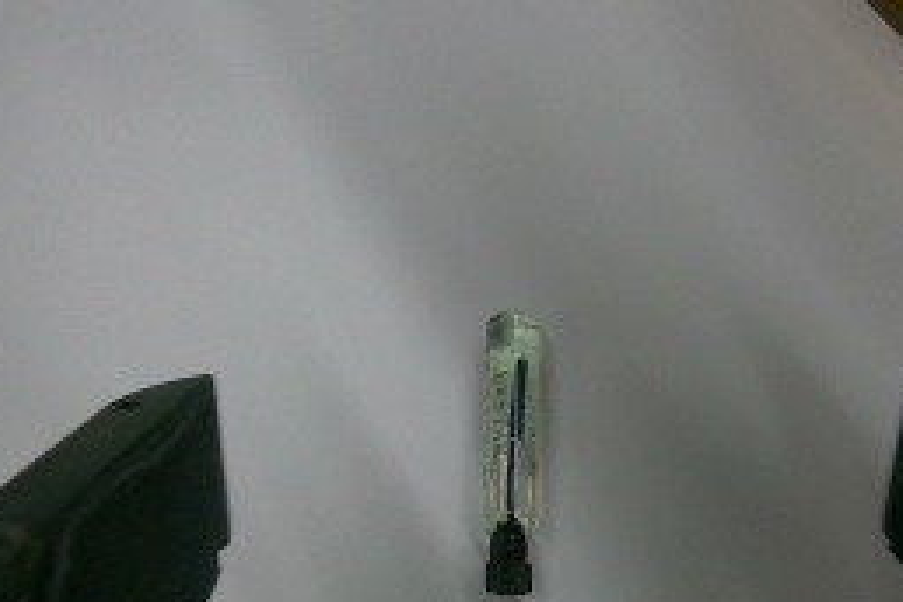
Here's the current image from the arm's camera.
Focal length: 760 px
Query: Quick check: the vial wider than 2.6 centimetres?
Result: No.
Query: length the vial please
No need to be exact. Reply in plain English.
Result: It measures roughly 5 centimetres.
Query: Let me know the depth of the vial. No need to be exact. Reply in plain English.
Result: Depth: 15 centimetres.
